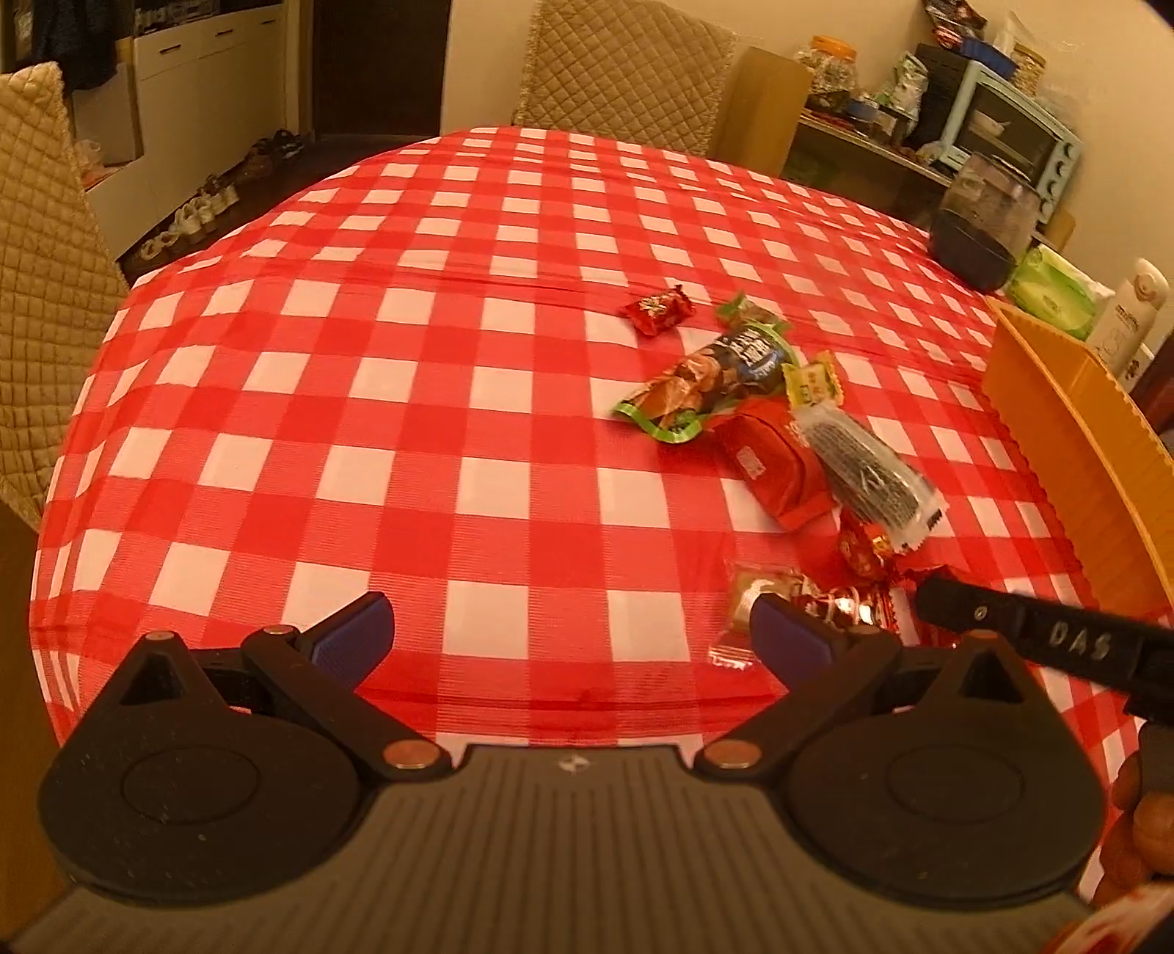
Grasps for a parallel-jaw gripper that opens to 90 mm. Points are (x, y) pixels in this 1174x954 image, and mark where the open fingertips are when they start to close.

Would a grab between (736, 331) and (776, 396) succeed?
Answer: No

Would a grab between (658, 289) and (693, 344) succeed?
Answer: Yes

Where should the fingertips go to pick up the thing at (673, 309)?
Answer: [[640, 286], [688, 354]]

